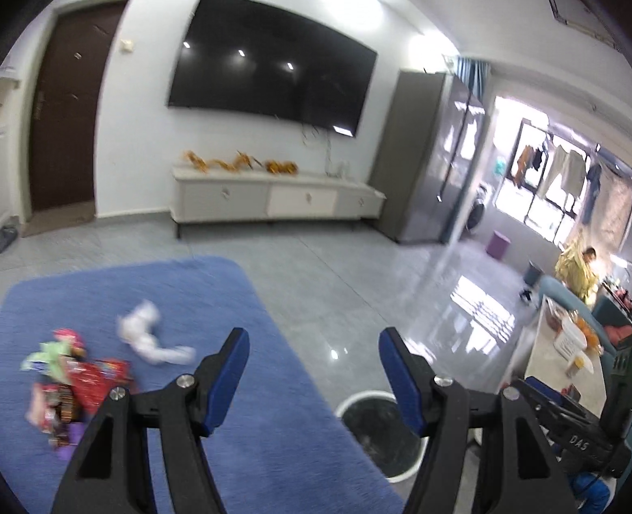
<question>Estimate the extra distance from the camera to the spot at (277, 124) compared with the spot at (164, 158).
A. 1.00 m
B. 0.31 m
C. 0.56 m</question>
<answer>B</answer>
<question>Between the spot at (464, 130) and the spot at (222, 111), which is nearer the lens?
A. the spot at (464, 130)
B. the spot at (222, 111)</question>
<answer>B</answer>
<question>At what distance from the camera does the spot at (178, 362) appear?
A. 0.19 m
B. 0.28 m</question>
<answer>B</answer>
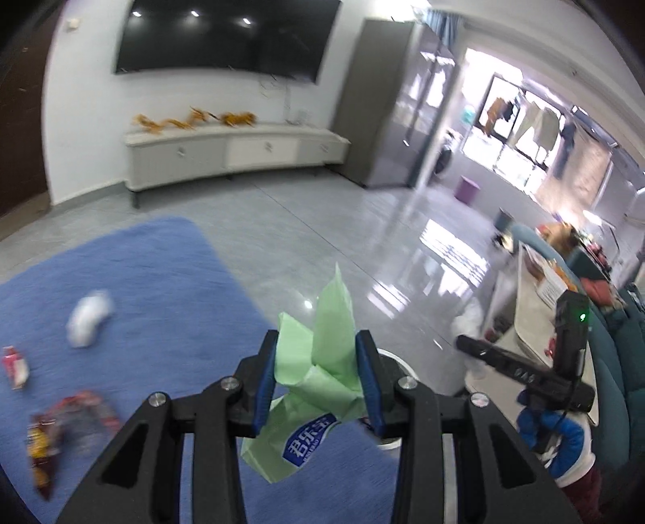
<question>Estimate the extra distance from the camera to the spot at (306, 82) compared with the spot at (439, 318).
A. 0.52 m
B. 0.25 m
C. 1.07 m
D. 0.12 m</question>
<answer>A</answer>
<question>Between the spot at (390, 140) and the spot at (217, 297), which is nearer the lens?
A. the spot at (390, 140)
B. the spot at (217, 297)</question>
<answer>B</answer>
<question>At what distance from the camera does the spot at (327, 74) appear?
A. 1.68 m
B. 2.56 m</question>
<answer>A</answer>
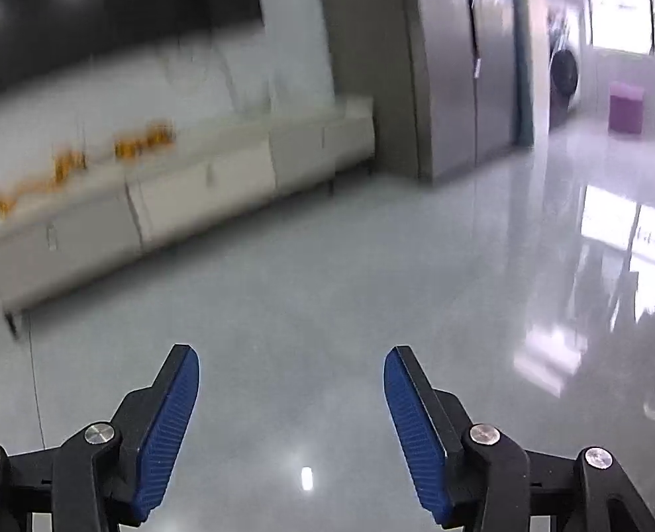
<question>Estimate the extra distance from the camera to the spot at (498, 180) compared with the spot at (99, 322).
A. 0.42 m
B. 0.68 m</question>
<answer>B</answer>
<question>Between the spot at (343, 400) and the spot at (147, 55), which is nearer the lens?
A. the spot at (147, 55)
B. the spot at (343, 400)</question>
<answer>B</answer>
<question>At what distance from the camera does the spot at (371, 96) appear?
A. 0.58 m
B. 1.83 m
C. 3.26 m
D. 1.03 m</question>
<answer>B</answer>
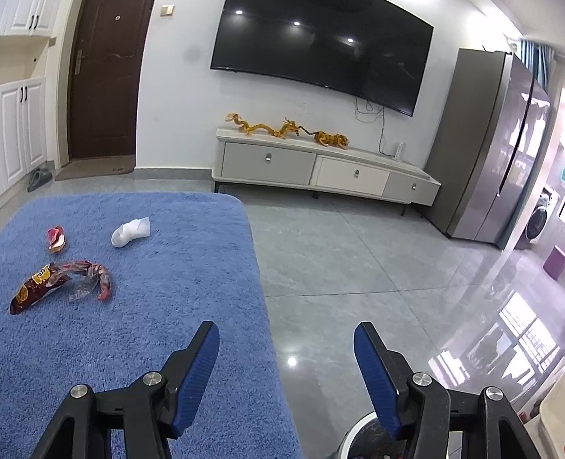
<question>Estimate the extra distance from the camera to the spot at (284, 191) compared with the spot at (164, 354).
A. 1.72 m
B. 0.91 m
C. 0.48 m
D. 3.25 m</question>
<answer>A</answer>
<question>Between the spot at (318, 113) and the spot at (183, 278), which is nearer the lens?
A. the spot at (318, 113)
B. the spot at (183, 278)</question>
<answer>B</answer>
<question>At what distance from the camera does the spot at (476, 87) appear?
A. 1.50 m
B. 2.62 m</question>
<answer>A</answer>
